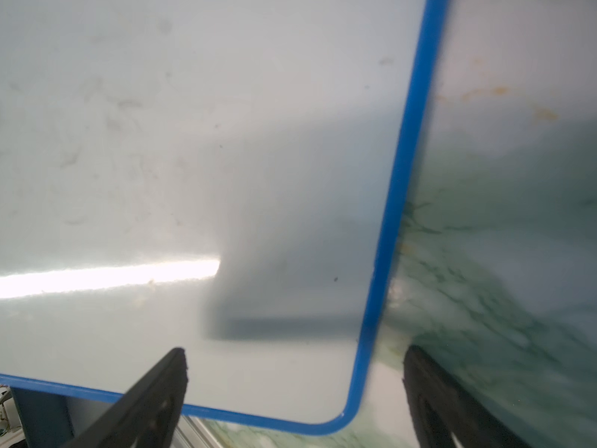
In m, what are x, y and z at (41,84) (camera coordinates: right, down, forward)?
(-0.106, -0.053, 0.096)

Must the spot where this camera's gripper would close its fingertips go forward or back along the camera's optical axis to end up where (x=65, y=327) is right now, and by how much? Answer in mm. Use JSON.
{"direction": "forward", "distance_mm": 32}

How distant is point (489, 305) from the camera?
8.3 cm

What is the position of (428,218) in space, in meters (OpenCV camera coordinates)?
(0.043, -0.002, 0.087)

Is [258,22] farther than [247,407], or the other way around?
[247,407]

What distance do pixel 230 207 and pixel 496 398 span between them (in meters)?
0.110

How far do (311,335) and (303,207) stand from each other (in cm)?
5.7

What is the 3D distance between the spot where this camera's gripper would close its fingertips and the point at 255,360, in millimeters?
41

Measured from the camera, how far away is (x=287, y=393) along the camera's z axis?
0.427 ft

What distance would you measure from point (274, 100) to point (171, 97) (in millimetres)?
41

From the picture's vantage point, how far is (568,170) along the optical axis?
0.068 metres

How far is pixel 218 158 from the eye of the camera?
0.094m

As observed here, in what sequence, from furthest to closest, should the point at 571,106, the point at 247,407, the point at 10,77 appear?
the point at 247,407 → the point at 10,77 → the point at 571,106

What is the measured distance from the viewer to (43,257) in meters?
0.117

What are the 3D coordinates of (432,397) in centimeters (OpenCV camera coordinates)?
(3.9, 4.7, 7.6)

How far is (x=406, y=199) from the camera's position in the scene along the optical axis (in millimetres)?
88

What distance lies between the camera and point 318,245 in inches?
3.99

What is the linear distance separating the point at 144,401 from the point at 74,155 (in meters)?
0.096

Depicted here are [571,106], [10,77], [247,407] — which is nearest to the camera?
[571,106]

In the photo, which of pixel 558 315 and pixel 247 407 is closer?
pixel 558 315

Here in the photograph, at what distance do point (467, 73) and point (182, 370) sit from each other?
0.135 metres

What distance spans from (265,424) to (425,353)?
0.348ft

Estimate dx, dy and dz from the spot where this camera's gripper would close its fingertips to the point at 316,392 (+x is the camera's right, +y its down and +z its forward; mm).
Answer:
(13, 26, 27)

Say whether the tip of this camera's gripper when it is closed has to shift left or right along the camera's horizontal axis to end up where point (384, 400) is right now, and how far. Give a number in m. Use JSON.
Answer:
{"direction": "right", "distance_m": 0.041}

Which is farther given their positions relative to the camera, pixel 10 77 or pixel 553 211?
pixel 10 77

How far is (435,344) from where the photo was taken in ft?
0.307

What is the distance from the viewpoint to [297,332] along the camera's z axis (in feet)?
0.383
